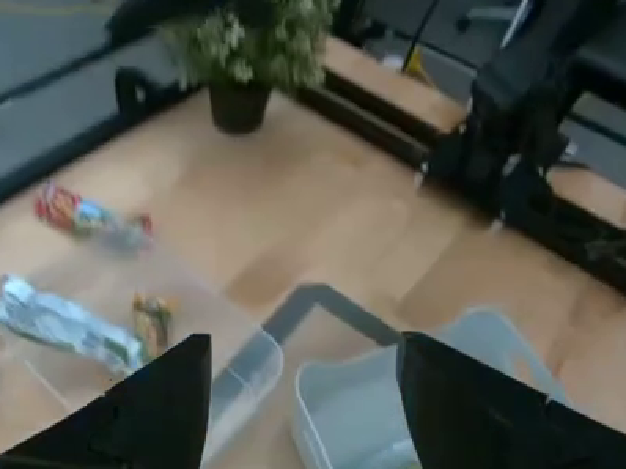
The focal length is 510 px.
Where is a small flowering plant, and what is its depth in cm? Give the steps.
Pixel: (231, 54)
Opposite edges: (165, 33), (326, 33)
Apparent size = 326 − 165 = 161 px
Physical size ≈ 17.2 cm
Depth = focal length × physical size / apparent size = 510 × 17.2 / 161 = 54.5 cm
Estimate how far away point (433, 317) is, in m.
0.52
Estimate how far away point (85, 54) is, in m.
2.24
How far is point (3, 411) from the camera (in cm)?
41.6
